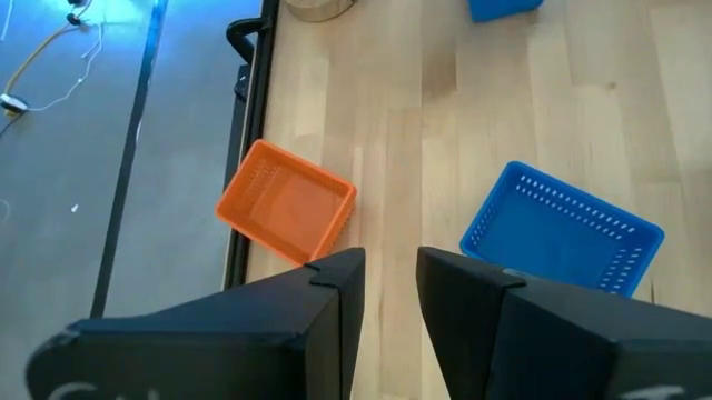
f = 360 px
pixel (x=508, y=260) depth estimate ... 0.4 m
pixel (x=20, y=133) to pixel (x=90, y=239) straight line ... 1.0 m
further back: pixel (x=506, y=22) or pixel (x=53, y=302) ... pixel (x=53, y=302)
